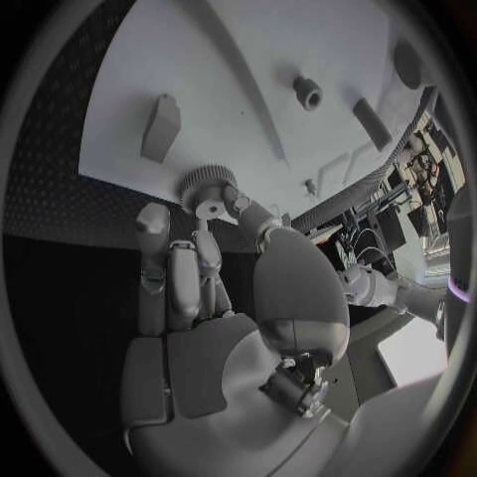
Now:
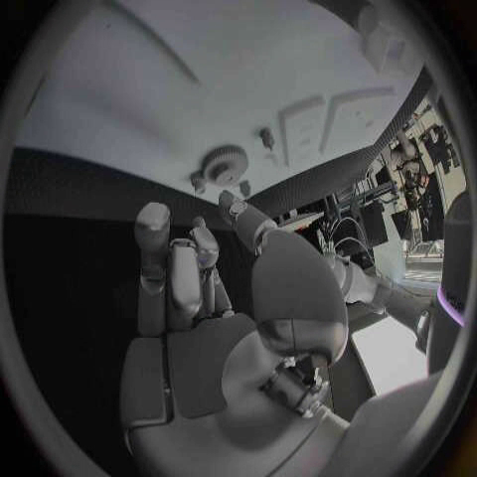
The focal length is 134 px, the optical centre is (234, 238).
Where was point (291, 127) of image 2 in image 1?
[326, 176]
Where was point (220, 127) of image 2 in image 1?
[282, 182]
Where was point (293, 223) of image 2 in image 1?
[313, 238]
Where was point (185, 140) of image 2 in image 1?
[258, 192]
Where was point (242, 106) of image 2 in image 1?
[299, 169]
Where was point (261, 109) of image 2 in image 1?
[310, 168]
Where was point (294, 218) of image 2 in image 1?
[314, 234]
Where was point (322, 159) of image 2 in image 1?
[343, 187]
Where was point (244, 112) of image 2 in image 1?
[299, 172]
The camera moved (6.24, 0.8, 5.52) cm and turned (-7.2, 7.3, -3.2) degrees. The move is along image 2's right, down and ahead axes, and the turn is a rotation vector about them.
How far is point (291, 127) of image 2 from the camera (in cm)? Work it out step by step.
Same point in image 1: (326, 176)
Lens distortion: too large to triangulate
Depth: about 12.3 cm
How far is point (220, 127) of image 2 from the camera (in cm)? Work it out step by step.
Same point in image 1: (282, 182)
Lens distortion: too large to triangulate
Depth: about 11.5 cm
